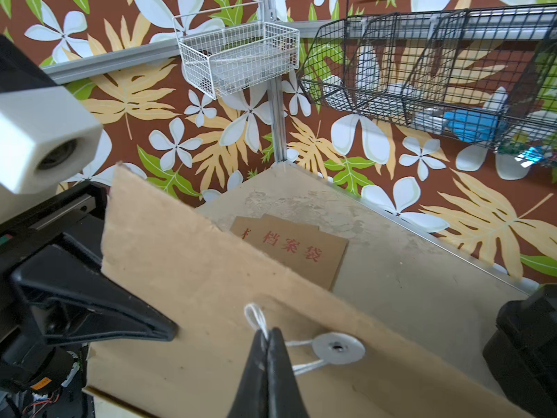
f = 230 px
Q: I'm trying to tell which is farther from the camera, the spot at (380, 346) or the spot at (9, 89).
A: The spot at (380, 346).
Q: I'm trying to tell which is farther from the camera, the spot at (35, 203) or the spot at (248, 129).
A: The spot at (248, 129).
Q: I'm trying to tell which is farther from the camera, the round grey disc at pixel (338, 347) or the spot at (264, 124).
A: The spot at (264, 124).
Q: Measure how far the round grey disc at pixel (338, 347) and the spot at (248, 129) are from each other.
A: Approximately 30.8 in.
